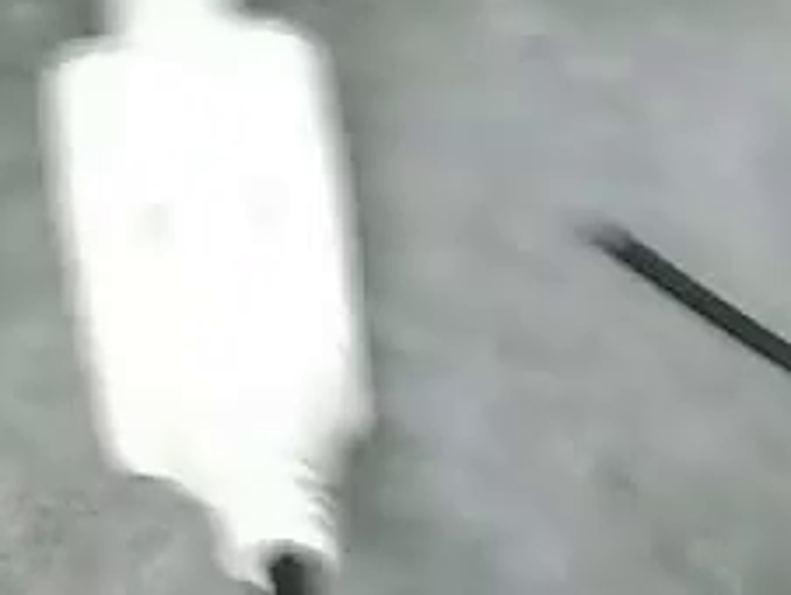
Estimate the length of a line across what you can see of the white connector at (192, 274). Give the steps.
True size ≈ 3.2 cm
Endpoints: (75, 292), (352, 250)
Size in pixels = sqrt((352 - 75)^2 + (292 - 250)^2) = 280 px
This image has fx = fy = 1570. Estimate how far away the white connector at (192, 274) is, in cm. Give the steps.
Depth = focal length * true size / size in pixels = 1570 * 3.2 / 280 = 17.9 cm
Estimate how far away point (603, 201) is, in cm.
20.9
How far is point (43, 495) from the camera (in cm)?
20.2
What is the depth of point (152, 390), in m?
0.182
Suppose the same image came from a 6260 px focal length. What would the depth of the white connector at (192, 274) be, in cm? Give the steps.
Depth = focal length * true size / size in pixels = 6260 * 3.2 / 280 = 71.5 cm
